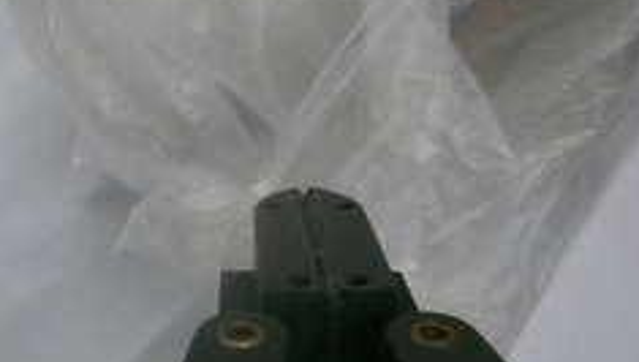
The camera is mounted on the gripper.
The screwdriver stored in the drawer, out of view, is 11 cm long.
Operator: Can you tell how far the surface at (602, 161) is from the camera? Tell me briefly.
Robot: 271 millimetres or so.
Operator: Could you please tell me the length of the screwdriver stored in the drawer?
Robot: 11 cm
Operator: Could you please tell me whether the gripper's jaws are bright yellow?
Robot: No, they are dark.
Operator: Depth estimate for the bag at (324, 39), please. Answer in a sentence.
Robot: I'd say 132 millimetres.
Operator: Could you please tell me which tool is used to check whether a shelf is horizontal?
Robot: A spirit level.
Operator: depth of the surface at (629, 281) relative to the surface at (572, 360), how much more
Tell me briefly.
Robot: 34 millimetres farther.
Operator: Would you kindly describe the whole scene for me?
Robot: A dark two-jawed gripper reaches in from the bottom of the view, with its jaws close together. Behind it is a large, crumpled sheet or bag of clear plastic lying against a pale background. The picture is somewhat blurry and mostly in greys and whites.
